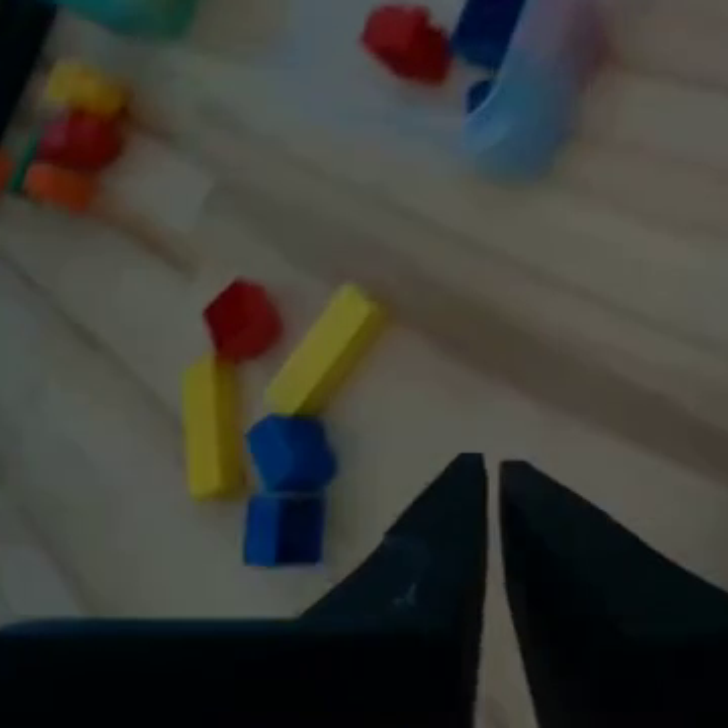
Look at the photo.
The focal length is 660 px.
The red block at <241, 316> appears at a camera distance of 33.9cm.
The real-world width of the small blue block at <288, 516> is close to 3.5cm.
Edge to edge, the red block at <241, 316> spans 3.6cm.
